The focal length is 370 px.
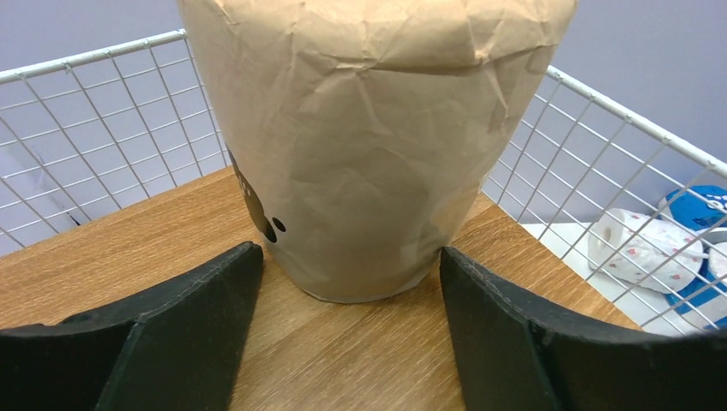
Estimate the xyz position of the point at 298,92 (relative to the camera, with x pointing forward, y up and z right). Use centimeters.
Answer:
(6.9, 2.2, -1.2)

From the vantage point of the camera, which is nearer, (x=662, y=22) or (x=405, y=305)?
(x=405, y=305)

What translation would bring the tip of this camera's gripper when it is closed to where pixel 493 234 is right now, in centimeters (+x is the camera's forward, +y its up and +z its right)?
(1.8, 0.6, 6.5)

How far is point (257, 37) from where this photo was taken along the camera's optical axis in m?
0.065

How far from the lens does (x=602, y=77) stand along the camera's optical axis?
468 mm

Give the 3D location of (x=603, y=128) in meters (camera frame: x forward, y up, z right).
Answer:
(0.533, 0.120, 0.351)

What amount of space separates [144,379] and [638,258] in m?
0.689

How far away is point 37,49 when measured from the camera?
1.244 feet

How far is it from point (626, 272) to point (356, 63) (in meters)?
0.695

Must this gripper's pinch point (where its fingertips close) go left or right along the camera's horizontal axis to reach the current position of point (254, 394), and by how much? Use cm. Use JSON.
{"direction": "left", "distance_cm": 3.0}

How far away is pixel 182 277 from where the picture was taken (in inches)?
4.06

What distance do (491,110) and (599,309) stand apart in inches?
4.54

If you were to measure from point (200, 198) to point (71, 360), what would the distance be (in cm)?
12.8

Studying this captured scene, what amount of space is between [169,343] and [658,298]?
2.528ft

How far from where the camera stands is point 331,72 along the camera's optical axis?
64mm

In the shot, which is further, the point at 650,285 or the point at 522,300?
the point at 650,285

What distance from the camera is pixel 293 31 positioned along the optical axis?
0.202ft

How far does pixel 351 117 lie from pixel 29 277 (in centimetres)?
15.6

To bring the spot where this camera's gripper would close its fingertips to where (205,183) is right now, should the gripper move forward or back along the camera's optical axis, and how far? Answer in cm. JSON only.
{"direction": "forward", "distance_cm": 3.1}

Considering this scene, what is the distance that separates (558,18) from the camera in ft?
0.231

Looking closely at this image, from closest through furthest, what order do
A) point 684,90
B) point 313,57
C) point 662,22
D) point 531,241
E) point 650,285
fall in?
point 313,57
point 531,241
point 662,22
point 684,90
point 650,285

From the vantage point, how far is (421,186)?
0.293ft

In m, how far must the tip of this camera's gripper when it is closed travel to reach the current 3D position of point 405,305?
0.030

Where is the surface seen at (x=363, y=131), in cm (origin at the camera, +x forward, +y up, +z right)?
(7.4, 1.6, 0.1)

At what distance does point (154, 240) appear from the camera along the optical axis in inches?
6.25

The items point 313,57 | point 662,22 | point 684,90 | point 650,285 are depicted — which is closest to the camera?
point 313,57

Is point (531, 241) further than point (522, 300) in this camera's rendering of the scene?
Yes
